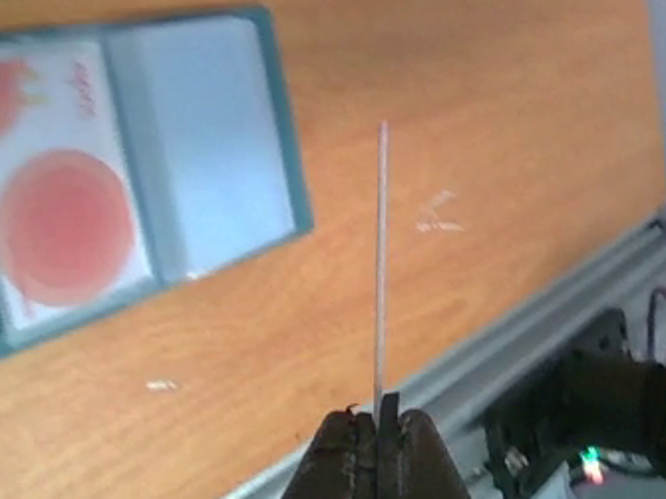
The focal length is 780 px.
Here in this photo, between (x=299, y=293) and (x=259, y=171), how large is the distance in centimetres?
6.4

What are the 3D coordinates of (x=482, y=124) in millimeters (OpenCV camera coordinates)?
(93, -78, 475)

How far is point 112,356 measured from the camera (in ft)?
0.966

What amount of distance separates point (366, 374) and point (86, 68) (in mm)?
208

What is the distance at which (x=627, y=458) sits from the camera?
1.875 feet

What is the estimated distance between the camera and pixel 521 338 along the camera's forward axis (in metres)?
0.516

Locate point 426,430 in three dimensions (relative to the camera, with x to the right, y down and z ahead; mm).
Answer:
(10, 20, 87)

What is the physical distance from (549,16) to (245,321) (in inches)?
13.45

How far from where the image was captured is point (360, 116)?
0.393m

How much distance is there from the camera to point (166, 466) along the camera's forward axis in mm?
313

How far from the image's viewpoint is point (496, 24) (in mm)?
486

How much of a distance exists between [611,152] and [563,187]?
0.293 ft

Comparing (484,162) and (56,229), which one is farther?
(484,162)

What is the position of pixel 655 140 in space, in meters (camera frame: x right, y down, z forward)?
(0.293, -0.099, 0.687)

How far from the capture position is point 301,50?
0.361 m

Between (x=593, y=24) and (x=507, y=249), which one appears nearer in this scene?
(x=507, y=249)

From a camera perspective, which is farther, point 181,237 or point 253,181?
point 253,181

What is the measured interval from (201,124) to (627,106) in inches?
17.89

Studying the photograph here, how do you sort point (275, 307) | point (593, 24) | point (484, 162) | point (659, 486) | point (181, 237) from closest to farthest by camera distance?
1. point (181, 237)
2. point (275, 307)
3. point (484, 162)
4. point (593, 24)
5. point (659, 486)

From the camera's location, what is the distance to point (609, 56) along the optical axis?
614mm

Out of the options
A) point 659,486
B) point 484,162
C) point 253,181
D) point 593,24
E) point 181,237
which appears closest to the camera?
point 181,237

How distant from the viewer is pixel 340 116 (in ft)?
1.251

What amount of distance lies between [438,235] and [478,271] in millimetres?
48
